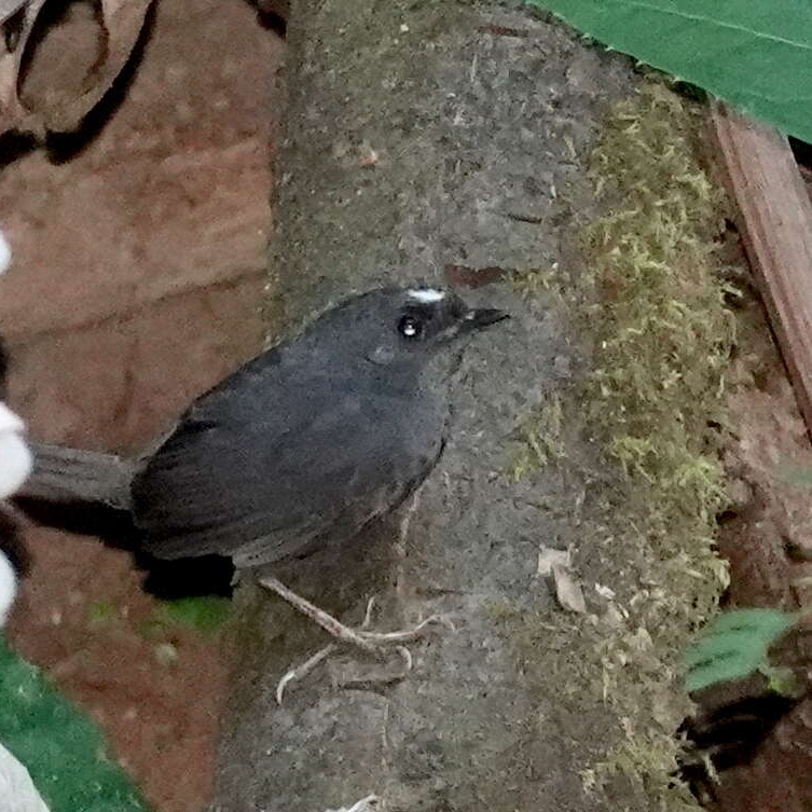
> Along its longest axis, how long is the bird at (x=289, y=438) (cm)?
12.3
> please estimate depth for the bird at (x=289, y=438)
Use cm.
50.8
